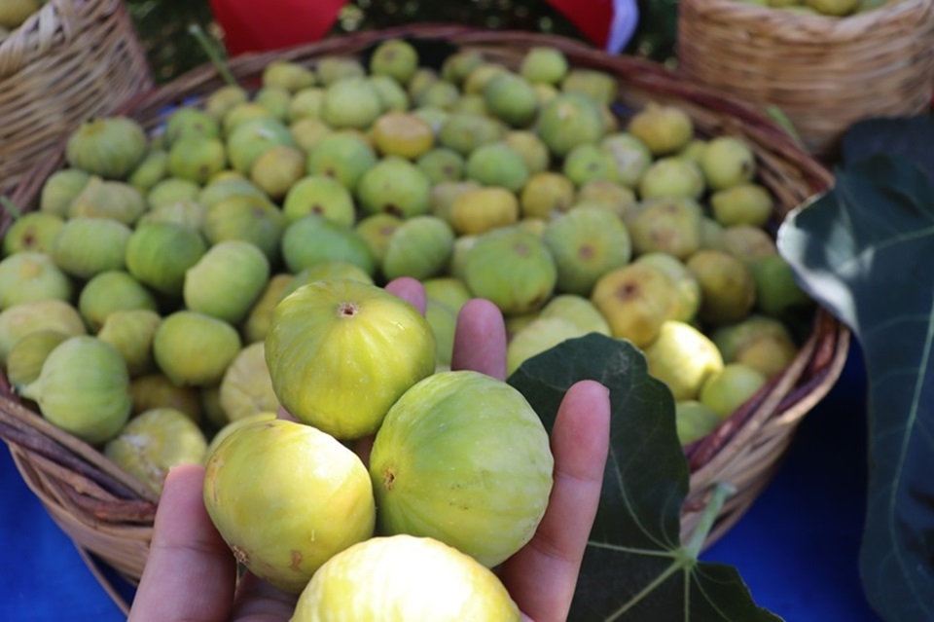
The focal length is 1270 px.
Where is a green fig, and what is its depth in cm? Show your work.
Location: (84, 389)
Edges: (59, 344), (109, 439)
Apparent size = √((109 - 59)² + (439 - 344)²) = 107 px
Physical size ≈ 4.4 cm
Distance = focal length × physical size / apparent size = 1270 × 4.4 / 107 = 52.2 cm
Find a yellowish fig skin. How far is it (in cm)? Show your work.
Location: (287, 499)
Edges: (213, 453), (355, 542)
Apparent size = √((355 - 213)² + (542 - 453)²) = 168 px
Physical size ≈ 4.7 cm
Distance = focal length × physical size / apparent size = 1270 × 4.7 / 168 = 35.5 cm
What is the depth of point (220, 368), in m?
0.559
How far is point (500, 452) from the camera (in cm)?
35.6
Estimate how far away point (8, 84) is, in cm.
65.5
